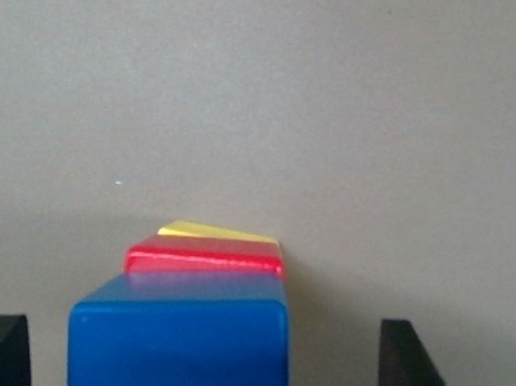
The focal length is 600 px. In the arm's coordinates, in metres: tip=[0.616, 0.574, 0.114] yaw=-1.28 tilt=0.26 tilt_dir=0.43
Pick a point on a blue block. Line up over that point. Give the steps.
Blue block: pixel (181, 383)
Spot straight below the gripper: (211, 334)
Offset right in the picture ≈ -0.005 m
Offset up in the picture ≈ -0.008 m
Picture right, in the arm's axes = (cos(yaw), sin(yaw)) = (cos(-1.28), sin(-1.28)) = (0.287, -0.958)
Picture up, in the arm's axes = (-sin(yaw), cos(yaw)) = (0.958, 0.287)
Move = offset right × picture right + offset up × picture up = -0.005 × (0.287, -0.958) + (-0.008) × (0.958, 0.287) = (-0.009, 0.002) m
New position = tip + move = (0.616, 0.574) + (-0.009, 0.002) = (0.607, 0.576) m
Length of the move = √((-0.009)² + 0.002²) = 0.009 m
Lined up to begin with (within 0.02 m)? 0.009 < 0.02, so yes
